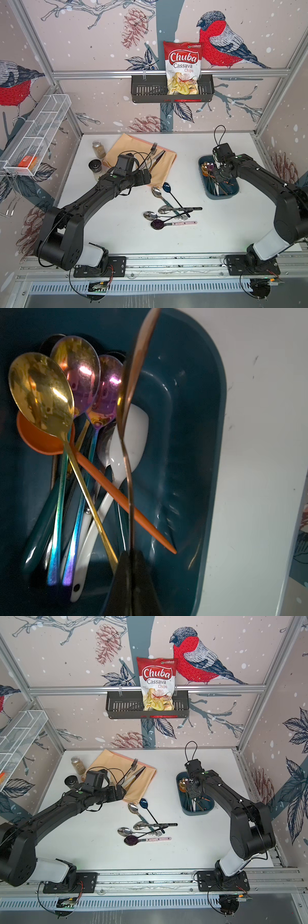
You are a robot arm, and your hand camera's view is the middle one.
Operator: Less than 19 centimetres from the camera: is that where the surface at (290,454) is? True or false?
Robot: False.
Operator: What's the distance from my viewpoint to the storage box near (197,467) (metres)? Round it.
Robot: 0.16 metres.
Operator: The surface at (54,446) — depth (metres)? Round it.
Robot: 0.13 metres.
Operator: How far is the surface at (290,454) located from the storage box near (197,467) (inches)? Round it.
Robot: 8 inches.
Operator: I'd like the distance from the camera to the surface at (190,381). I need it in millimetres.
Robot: 159 millimetres.
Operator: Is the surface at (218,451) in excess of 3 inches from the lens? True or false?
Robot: True.
